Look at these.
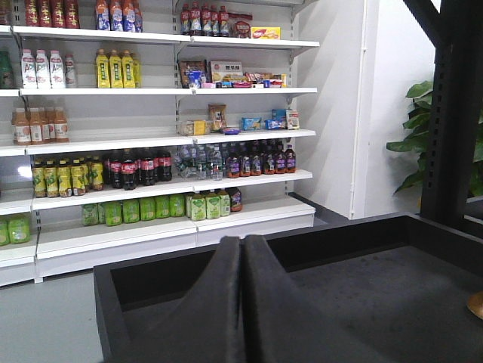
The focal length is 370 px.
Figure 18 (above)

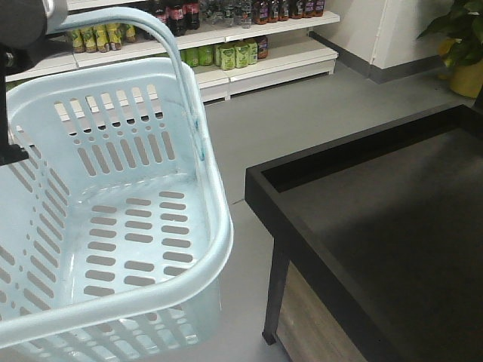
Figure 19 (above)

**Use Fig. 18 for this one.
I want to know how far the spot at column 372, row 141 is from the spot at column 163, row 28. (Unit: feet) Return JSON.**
{"estimate_ft": 4.9}

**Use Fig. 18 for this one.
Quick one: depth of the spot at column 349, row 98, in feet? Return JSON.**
{"estimate_ft": 8.0}

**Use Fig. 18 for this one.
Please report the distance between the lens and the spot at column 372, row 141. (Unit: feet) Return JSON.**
{"estimate_ft": 7.7}

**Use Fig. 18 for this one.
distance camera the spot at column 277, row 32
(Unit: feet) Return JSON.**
{"estimate_ft": 7.8}

